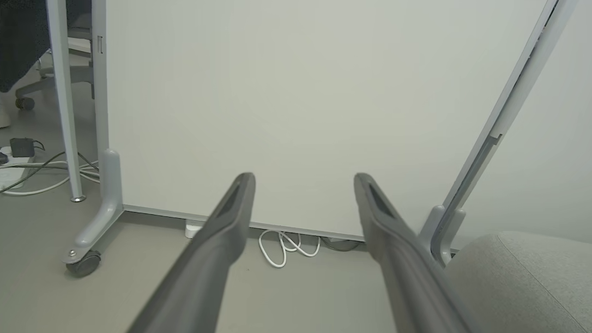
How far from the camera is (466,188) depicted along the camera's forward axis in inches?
31.66

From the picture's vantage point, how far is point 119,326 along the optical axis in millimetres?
568

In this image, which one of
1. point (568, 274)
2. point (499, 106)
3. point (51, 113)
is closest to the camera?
point (568, 274)

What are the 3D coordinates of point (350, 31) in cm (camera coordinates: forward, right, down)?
(59.6, 12.6, -31.0)

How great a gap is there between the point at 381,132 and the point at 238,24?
437mm

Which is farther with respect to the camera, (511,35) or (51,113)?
(51,113)

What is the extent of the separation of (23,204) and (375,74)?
41.91 inches

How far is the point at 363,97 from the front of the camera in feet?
2.180

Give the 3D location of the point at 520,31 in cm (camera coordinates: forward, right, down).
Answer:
(59.8, 55.5, -33.5)

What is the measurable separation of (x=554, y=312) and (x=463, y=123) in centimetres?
47.9

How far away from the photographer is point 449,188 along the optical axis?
2.634ft

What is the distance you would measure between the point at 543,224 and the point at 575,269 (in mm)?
566

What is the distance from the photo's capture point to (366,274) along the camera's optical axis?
838mm

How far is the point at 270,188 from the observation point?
775 mm

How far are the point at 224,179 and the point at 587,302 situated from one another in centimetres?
78.7

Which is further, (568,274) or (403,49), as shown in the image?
(403,49)

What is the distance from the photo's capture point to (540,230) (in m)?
0.887

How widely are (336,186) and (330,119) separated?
0.672 feet

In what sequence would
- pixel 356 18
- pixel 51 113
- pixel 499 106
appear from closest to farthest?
pixel 356 18 → pixel 499 106 → pixel 51 113

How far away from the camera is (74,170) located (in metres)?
0.832

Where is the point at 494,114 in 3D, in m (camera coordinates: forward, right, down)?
(0.695, 0.554, -0.146)

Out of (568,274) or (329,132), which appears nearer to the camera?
(568,274)

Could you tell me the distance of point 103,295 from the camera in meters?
0.619
